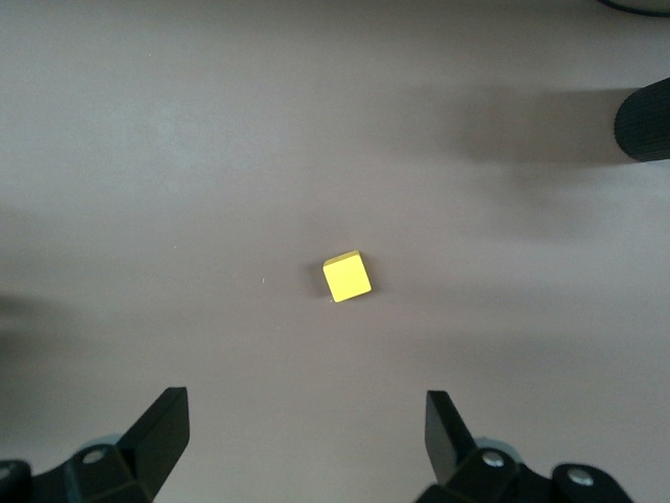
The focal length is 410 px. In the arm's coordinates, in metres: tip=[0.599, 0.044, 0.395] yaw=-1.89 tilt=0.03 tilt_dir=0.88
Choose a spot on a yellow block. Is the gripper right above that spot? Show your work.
Yellow block: at (347, 279)
Going straight down, the gripper lands at: (334, 272)
Error right in the picture ≈ 0.016 m
Error up in the picture ≈ -0.010 m
Picture right, in the arm's axes = (cos(yaw), sin(yaw)) = (cos(-1.89), sin(-1.89)) = (-0.314, -0.949)
Picture up, in the arm's axes = (-sin(yaw), cos(yaw)) = (0.949, -0.314)
Move = error right × picture right + error up × picture up = 0.016 × (-0.314, -0.949) + (-0.010) × (0.949, -0.314) = (-0.015, -0.012) m
Goal = tip + move = (0.599, 0.044) + (-0.015, -0.012) = (0.584, 0.032) m
Distance to move = √((-0.015)² + (-0.012)²) = 0.019 m
Lined up (within 0.02 m)? 0.019 < 0.02, so yes
